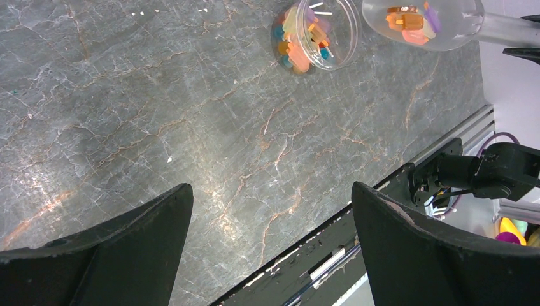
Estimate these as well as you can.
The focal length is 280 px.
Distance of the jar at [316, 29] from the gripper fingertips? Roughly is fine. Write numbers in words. Twenty-five centimetres
